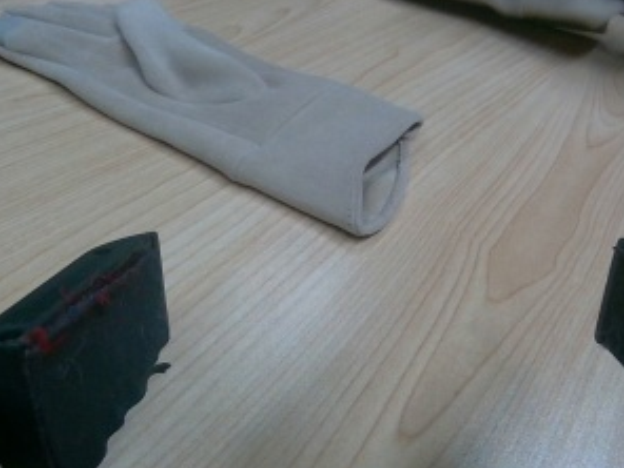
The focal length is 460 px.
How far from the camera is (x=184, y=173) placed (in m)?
0.192

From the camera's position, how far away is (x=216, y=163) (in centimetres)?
19.4

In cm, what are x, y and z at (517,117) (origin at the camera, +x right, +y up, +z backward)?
(11.2, 6.4, -24.3)

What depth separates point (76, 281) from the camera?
0.225 ft

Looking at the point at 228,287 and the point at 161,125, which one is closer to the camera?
the point at 228,287

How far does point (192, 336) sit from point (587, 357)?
12.2 centimetres

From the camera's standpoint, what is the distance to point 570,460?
0.115 metres

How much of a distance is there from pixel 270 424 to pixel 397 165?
127 mm

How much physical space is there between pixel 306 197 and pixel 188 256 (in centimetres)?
5.0

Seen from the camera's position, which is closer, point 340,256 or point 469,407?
point 469,407

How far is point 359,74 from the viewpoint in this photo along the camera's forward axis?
26.6 centimetres

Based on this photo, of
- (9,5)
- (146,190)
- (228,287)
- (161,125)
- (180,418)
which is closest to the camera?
(180,418)

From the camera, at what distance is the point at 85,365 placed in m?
0.065

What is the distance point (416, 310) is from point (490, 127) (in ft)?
0.430

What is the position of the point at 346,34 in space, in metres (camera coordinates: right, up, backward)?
(0.024, 0.133, -0.305)

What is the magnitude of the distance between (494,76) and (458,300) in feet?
0.602

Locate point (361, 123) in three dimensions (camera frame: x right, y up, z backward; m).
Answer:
(0.024, 0.053, -0.219)

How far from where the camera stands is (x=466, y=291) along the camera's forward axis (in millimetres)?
154

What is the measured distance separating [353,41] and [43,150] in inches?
7.66

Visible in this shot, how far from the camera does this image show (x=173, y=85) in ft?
0.768

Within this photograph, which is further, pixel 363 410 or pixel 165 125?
pixel 165 125

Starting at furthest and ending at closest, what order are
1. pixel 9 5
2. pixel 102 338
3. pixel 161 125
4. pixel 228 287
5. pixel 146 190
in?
pixel 9 5, pixel 161 125, pixel 146 190, pixel 228 287, pixel 102 338

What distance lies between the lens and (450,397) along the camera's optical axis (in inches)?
4.98
